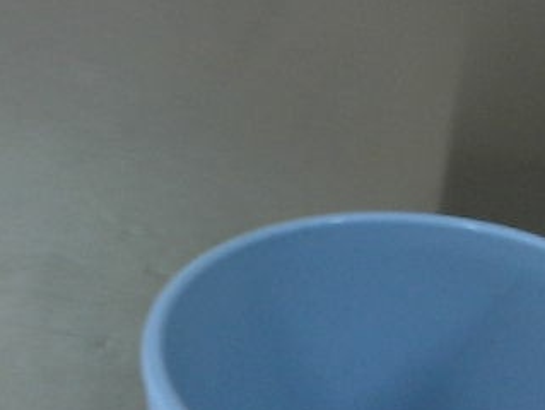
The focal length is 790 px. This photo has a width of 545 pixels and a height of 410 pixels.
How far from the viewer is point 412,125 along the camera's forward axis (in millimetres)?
196

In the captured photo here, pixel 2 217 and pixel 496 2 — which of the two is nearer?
pixel 496 2

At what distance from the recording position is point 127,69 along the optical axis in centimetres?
20.5

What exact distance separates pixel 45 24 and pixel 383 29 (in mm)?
86

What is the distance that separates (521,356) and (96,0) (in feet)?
0.441

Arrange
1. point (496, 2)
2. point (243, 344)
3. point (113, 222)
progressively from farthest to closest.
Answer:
1. point (113, 222)
2. point (496, 2)
3. point (243, 344)

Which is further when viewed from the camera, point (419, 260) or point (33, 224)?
point (33, 224)

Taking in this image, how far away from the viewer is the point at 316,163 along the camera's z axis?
20.2 centimetres

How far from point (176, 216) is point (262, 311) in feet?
0.235

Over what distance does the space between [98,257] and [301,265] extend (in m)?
0.085

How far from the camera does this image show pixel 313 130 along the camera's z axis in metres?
0.200

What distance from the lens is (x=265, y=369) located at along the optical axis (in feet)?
0.472

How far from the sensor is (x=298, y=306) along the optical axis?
0.482ft

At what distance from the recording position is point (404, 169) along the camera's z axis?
198 mm

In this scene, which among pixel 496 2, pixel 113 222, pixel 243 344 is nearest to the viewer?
pixel 243 344

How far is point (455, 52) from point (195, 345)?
102mm

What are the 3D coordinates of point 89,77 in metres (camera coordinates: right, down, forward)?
(-0.046, -0.033, 0.207)

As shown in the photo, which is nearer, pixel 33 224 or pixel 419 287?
pixel 419 287

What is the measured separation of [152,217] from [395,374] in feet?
0.284

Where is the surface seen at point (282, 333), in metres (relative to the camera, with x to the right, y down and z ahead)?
(0.002, 0.024, 0.146)

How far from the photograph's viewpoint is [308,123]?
20.0 centimetres

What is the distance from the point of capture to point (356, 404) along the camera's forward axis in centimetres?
15.2

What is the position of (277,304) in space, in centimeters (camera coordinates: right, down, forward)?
(0.1, 1.8, 14.6)
